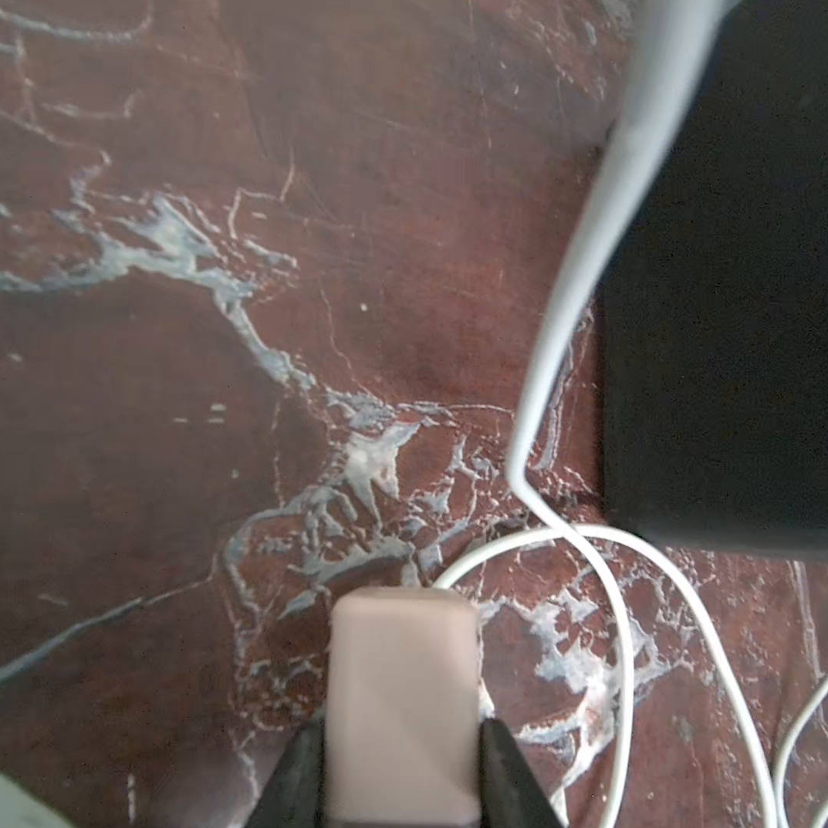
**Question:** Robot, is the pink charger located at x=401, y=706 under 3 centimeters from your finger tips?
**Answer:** Yes

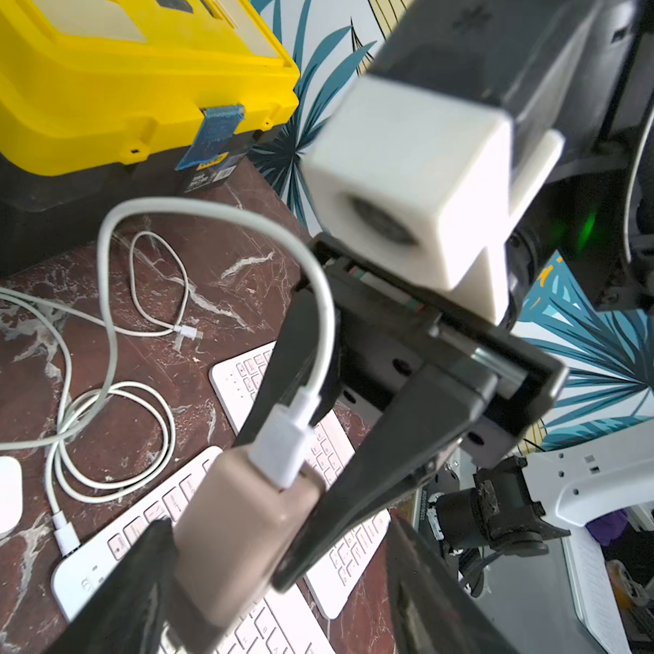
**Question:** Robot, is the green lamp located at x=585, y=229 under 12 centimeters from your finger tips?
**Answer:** No

